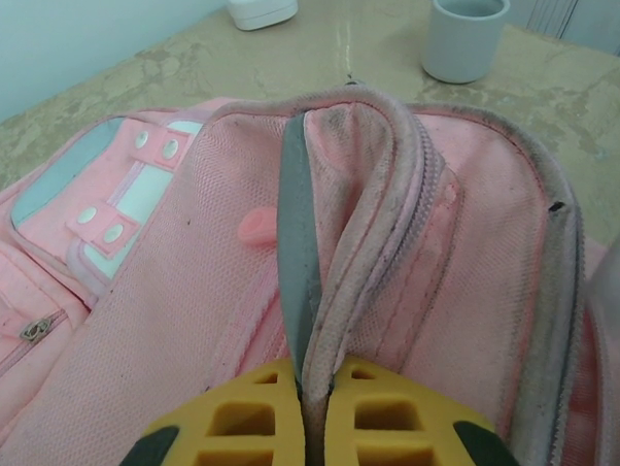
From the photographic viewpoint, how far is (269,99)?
17.13 inches

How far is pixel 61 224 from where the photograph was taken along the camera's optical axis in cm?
25.2

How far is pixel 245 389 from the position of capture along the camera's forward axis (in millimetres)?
75

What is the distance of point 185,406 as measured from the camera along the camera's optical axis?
2.73 inches

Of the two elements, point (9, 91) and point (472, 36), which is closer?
point (472, 36)

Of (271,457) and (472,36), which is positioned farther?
(472,36)

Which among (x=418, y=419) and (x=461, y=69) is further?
(x=461, y=69)

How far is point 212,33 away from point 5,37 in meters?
0.236

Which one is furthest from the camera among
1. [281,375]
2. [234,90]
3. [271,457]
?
[234,90]

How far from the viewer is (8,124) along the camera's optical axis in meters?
0.438

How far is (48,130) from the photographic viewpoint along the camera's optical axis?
1.398 ft

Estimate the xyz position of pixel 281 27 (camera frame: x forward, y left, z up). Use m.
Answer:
(0.533, 0.038, 0.276)

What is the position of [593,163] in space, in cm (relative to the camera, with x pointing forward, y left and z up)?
(35.6, -25.4, 6.2)

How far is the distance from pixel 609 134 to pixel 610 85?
0.087m

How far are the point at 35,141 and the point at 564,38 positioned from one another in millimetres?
664

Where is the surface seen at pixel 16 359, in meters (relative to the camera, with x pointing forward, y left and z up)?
(0.197, 0.146, -0.063)

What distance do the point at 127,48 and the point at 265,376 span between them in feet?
1.984

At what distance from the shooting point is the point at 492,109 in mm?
407

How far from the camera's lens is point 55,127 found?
1.404 feet

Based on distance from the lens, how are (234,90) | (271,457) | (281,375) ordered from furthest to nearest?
1. (234,90)
2. (281,375)
3. (271,457)

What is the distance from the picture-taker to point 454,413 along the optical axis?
0.064m

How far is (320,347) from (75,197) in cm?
25.0

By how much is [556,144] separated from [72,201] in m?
0.407
